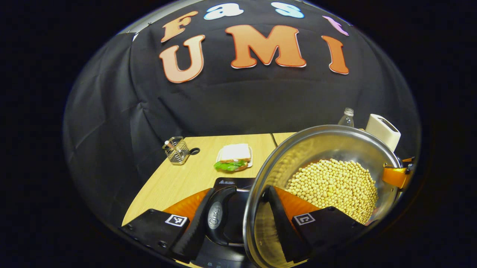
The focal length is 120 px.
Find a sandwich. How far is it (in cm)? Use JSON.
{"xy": [234, 157], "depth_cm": 39.1}
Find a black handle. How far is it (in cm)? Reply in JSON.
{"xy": [219, 199], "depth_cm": 10.9}
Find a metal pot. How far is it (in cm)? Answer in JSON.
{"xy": [297, 150], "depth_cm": 16.5}
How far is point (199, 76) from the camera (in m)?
0.47
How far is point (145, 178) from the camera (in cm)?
53.3
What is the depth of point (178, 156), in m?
0.44
